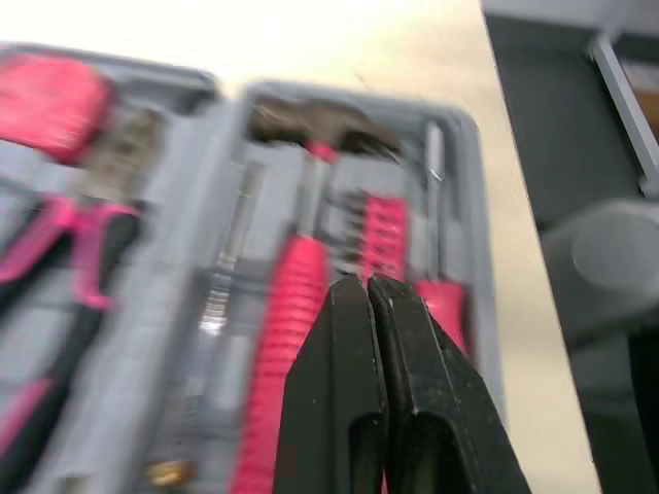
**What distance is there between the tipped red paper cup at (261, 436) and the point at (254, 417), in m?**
I can't see the tipped red paper cup here.

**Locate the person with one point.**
I can't answer that: there isn't a person in the photo.

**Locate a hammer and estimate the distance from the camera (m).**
(292, 310), 0.144 metres

